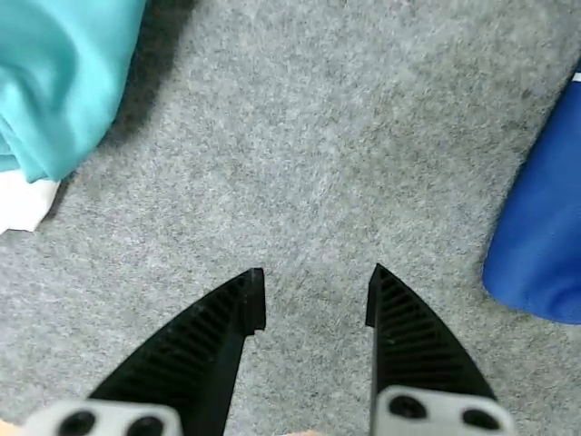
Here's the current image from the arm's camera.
(1) dist the white cloth at pixel (x=23, y=203) to the teal shirt at pixel (x=64, y=82)? Report lengths in m. Tell me briefly.
Solution: ~0.077 metres
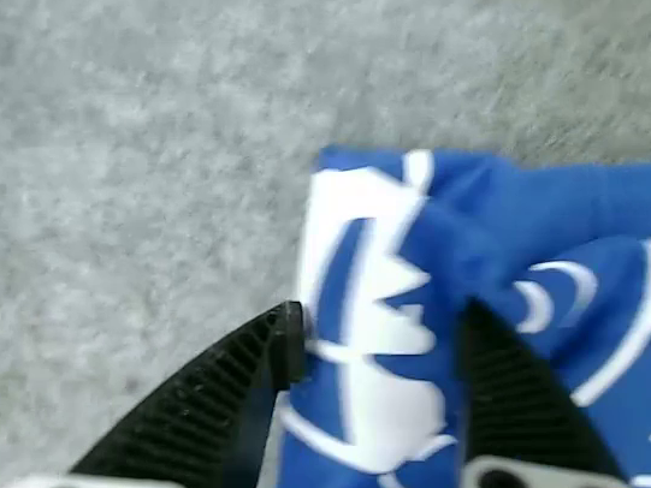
(2) dist the blue shirt at pixel (x=531, y=259) to the spot at pixel (x=184, y=429)? Report lengths in m. Tell me briefly.
Solution: ~0.080 metres
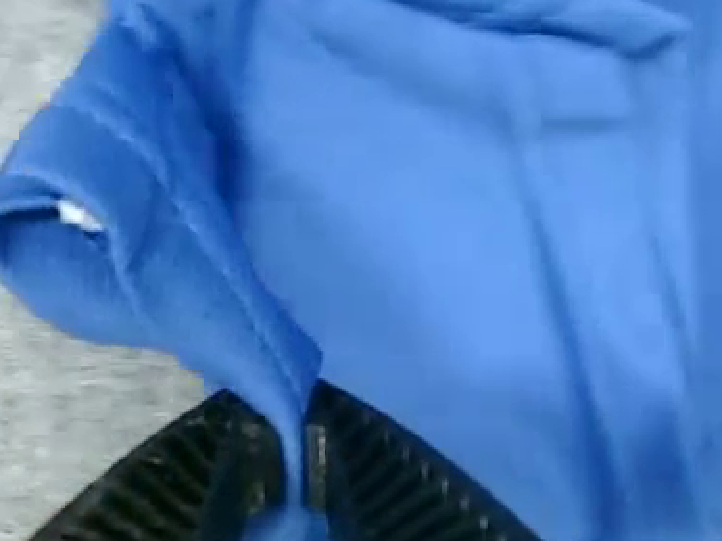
(3) dist the spot at pixel (x=87, y=428) to the blue fabric at pixel (x=511, y=215)? Report lengths in m. Tell me briefly.
Solution: ~0.097 metres
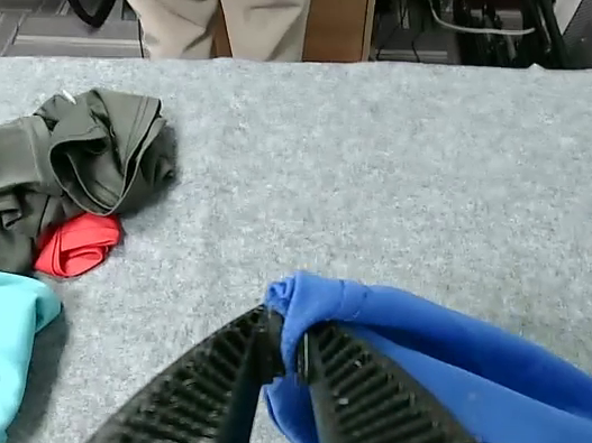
(4) dist the olive garment at pixel (x=87, y=154) to the spot at pixel (x=201, y=234)? Report lengths in m. Tell me briefly.
Solution: ~0.121 metres
